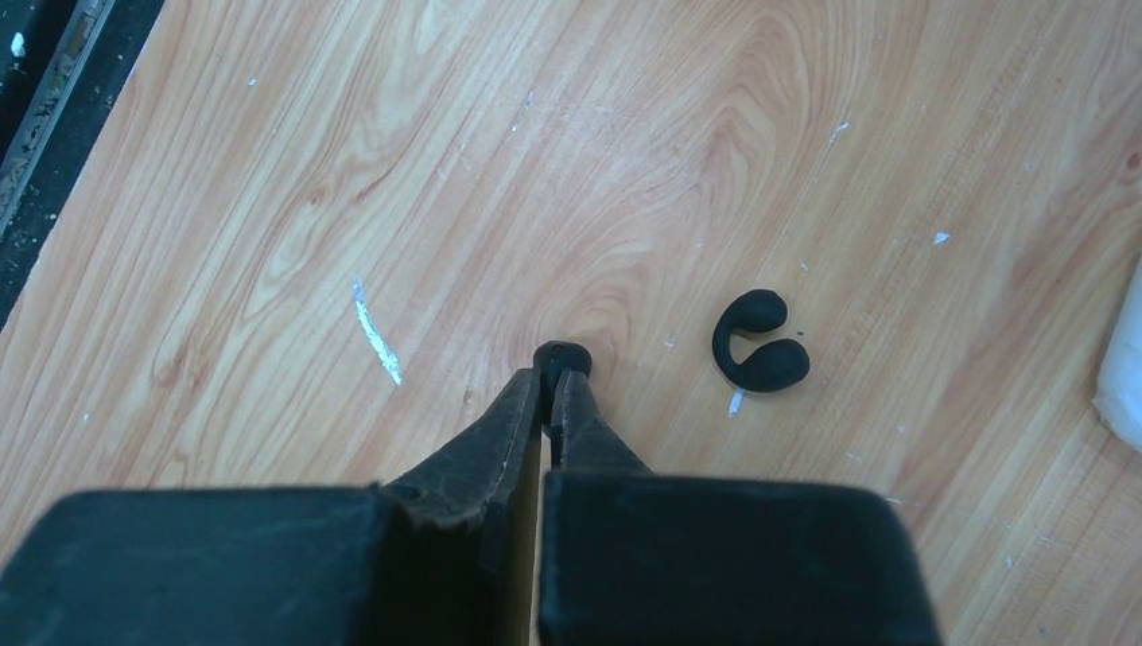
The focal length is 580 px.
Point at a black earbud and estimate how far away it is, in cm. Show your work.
Pixel: (775, 366)
Opposite edges: (735, 299), (776, 391)
Span in pixels = √((776 − 735)² + (391 − 299)²) = 101 px
Physical span ≈ 2.7 cm
Depth = focal length × physical span / span in pixels = 580 × 2.7 / 101 = 15.5 cm
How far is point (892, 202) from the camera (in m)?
0.157
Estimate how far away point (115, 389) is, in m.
0.183
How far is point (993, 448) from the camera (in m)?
0.154
